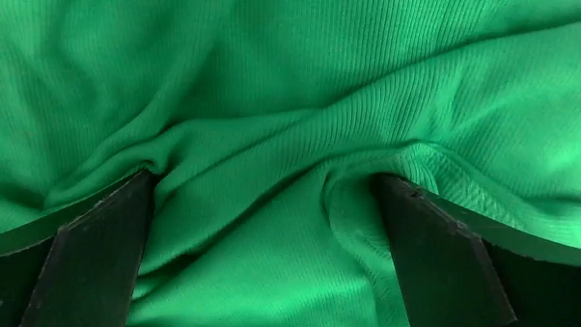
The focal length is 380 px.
the green garment seen at (x=268, y=53) distance from fingertips:
5.2 cm
